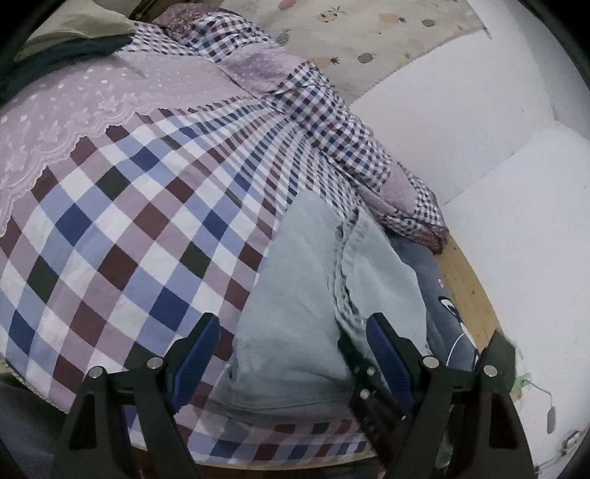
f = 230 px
Distance from the pale blue jeans at (296, 314) to the spot at (242, 247)? In centimeters, please. Just the number.
Answer:
8.6
How far into the scene is the pale blue jeans at (296, 314), counting from the camera? In centimeters, please. Just the number.
Answer:
19.9
whether the spot at (314, 189) is farther from the viewer than the bed at (111, 228)
Write 1 for yes and 0 for no.
Answer:
1
Tell me the distance from the viewpoint to the spot at (180, 210). In centimeters, please. Just the number.
Answer:
18.4
Let me know the depth of the spot at (297, 201). In centimeters, please. Just the number.
Answer:
33.4
Estimate how far from the lens the spot at (312, 358) is. In centimeters, please. Just the number.
Answer:
17.9
